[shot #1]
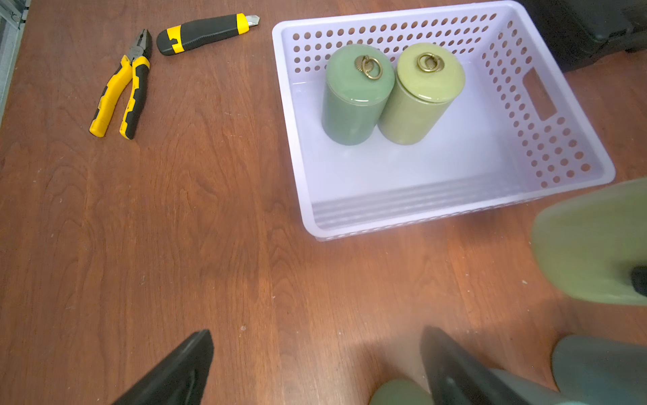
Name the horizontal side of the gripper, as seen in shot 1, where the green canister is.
Right
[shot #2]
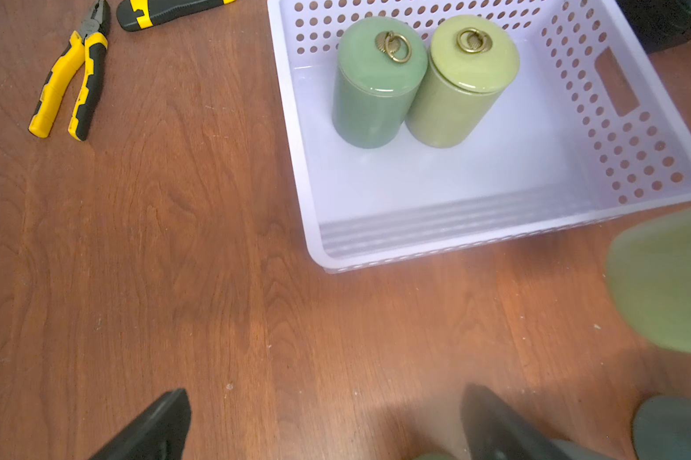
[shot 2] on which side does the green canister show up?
Right
